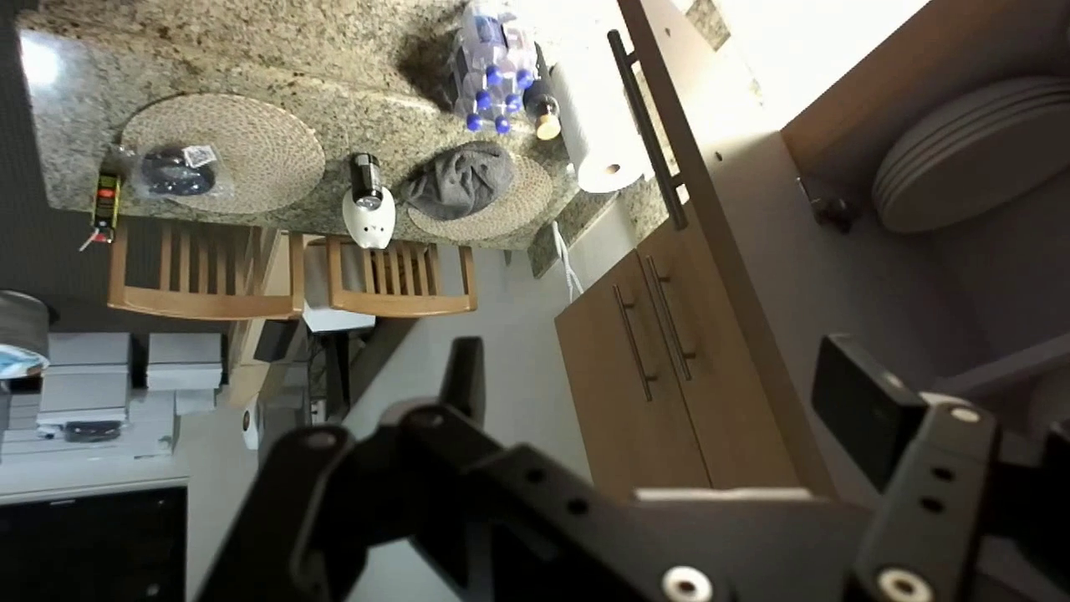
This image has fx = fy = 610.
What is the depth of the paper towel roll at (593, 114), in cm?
135.1
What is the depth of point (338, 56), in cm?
122.4
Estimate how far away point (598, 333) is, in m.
1.08
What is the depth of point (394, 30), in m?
1.22
